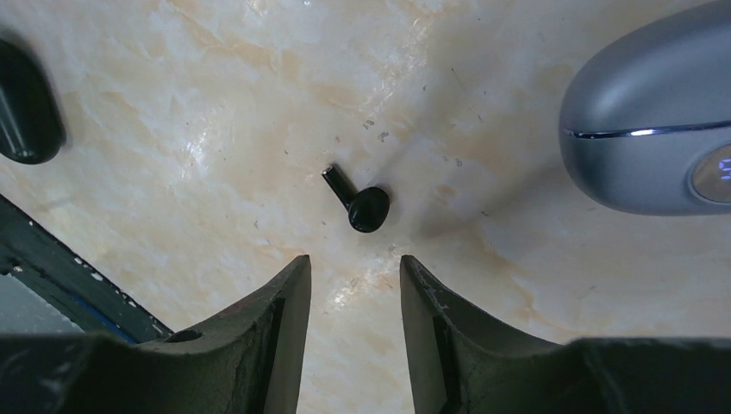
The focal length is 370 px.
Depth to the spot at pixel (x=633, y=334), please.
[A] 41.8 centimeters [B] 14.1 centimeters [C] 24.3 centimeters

[B]

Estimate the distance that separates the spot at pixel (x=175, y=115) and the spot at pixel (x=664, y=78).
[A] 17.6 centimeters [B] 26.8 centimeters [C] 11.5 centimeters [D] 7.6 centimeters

[A]

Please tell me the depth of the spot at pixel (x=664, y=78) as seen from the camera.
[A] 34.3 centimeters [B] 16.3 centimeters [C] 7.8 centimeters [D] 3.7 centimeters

[C]

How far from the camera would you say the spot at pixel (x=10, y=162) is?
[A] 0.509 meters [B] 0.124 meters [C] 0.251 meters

[C]

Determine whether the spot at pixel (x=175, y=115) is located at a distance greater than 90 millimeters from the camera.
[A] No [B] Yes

[B]

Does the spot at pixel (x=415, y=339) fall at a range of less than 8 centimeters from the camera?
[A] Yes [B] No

[B]

